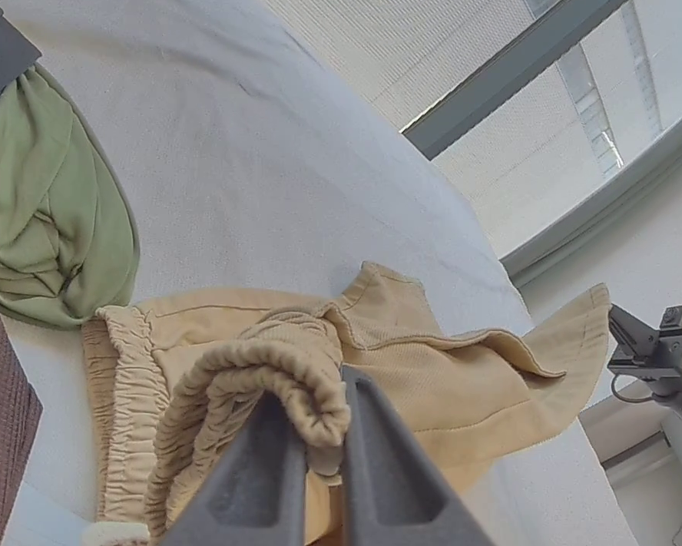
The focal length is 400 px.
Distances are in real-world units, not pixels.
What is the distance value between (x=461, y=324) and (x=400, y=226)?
19.4 centimetres

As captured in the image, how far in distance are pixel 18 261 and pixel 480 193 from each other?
5.774 ft

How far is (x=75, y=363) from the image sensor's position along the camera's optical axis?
0.568 feet

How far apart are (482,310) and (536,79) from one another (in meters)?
1.012

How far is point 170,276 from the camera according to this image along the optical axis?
0.791 feet

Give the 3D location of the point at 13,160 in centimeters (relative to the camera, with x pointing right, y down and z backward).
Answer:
(-15.6, -4.5, -14.7)

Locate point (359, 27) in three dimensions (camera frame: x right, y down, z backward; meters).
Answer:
(0.069, -0.765, -1.085)

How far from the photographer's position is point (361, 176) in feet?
2.214

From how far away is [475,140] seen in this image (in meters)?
1.456

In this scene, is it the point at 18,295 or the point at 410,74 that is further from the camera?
the point at 410,74

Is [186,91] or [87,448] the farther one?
[186,91]

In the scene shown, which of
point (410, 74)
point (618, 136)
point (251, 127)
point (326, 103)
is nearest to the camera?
point (251, 127)

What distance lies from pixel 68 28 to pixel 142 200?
6.73 inches

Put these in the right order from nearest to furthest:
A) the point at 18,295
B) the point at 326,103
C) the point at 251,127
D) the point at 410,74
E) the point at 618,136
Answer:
the point at 18,295 → the point at 251,127 → the point at 326,103 → the point at 410,74 → the point at 618,136

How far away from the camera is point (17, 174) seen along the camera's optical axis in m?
0.149

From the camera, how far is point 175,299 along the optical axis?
23.1 centimetres

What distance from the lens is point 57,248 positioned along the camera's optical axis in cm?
16.4

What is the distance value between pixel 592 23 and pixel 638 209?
1077 millimetres

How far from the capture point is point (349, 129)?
0.787 m

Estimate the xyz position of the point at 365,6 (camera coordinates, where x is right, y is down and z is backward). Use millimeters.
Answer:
(88, -807, -1032)

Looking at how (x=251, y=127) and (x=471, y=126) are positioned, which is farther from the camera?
(x=471, y=126)

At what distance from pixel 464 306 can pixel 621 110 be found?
59.76 inches

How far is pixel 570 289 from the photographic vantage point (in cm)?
192.5
